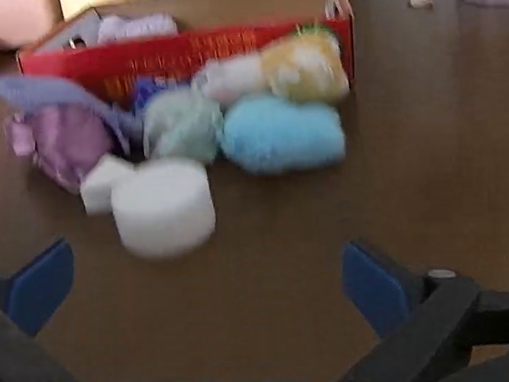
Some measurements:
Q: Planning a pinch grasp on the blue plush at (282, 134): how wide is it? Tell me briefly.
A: Measured across, the blue plush at (282, 134) comes to 8.6 cm.
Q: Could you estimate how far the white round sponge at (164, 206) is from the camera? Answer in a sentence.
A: Measured from the camera, the white round sponge at (164, 206) is 28.8 cm away.
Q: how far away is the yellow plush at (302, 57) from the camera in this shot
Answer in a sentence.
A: The range from the camera to the yellow plush at (302, 57) is 36.4 cm.
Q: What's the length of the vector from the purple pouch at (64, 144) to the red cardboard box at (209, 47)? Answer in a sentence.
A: The actual distance between the purple pouch at (64, 144) and the red cardboard box at (209, 47) is close to 17.2 cm.
